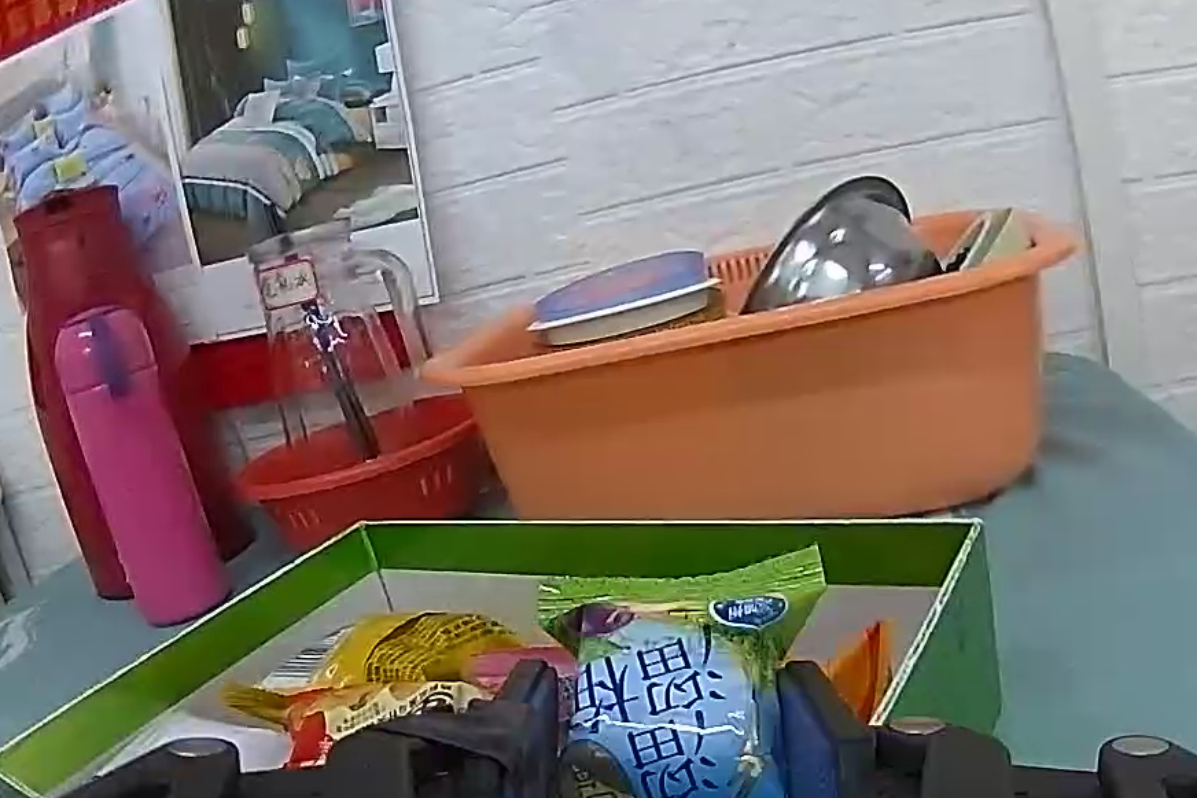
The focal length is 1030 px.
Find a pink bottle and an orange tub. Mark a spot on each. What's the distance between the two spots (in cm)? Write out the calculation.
Pink bottle: at (102, 353), depth ≈ 52.3 cm
Orange tub: at (880, 403), depth ≈ 43.7 cm
Gap in the image plane ≈ 41.9 cm
Depth gap = 52.3 − 43.7 = 8.6 cm
Total distance = √(gap in the image plane² + depth gap²) = √(41.9² + 8.6²) = 42.8 cm
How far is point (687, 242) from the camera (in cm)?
68.0
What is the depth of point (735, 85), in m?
0.65
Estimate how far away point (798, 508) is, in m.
0.46
